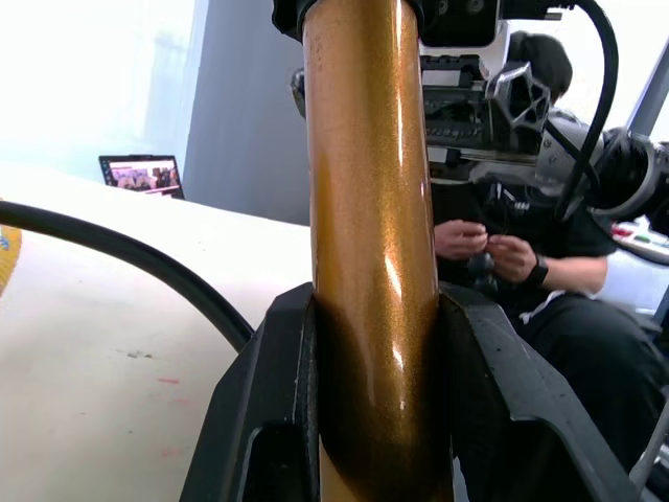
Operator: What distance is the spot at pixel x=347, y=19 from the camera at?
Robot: 89 mm
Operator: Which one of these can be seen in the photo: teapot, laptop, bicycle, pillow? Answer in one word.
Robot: Laptop
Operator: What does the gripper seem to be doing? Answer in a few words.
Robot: Holding a shiny copper-brown cylinder
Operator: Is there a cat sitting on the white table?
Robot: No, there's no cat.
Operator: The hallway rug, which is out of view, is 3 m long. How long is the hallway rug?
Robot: The hallway rug is 3 m long.
